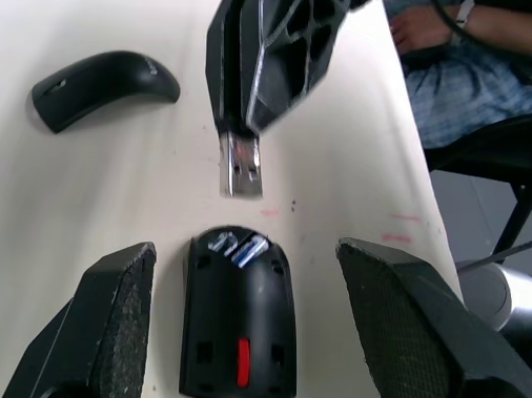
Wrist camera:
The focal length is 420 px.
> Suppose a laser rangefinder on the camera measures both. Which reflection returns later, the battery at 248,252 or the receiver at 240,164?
the battery
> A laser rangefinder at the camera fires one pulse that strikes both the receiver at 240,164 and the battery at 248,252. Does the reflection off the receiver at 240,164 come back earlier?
yes
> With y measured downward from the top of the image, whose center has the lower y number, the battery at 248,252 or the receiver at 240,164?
the receiver
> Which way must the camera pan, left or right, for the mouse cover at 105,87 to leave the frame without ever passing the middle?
right
